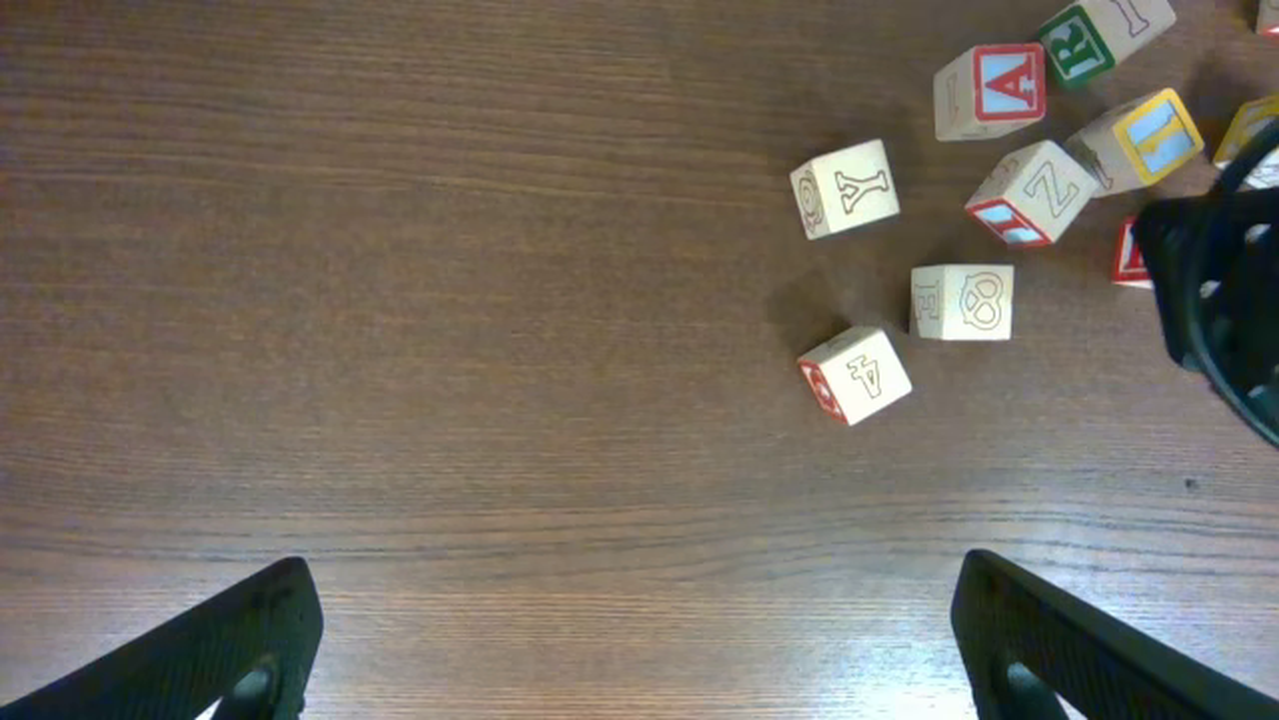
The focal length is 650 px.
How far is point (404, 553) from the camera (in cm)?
28.6
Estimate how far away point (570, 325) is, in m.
0.284
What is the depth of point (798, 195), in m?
0.281
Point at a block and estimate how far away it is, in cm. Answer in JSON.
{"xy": [854, 373], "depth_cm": 26.2}
